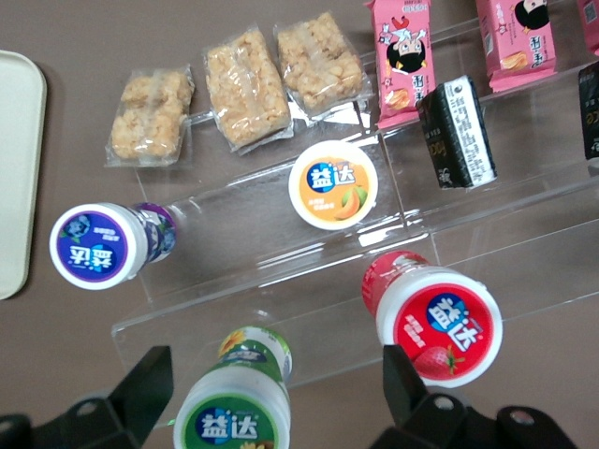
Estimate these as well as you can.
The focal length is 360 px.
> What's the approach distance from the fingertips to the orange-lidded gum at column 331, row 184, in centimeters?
7.4 cm.
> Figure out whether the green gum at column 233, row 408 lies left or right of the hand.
My answer: left.
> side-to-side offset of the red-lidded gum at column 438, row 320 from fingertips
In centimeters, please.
Estimate: 7.0 cm to the right.
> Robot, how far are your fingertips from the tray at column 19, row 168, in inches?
15.8 in in a straight line.
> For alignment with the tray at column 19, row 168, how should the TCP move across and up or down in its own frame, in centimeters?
Go 30.3 cm to the left and 8.4 cm up.
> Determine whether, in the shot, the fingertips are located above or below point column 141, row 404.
The fingertips appear above point column 141, row 404 in the shot.
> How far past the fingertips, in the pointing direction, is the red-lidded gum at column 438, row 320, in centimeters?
Looks like 0.8 cm.
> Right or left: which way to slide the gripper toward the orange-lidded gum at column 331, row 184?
Right.
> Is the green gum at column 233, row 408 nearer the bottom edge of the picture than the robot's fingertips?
Yes.
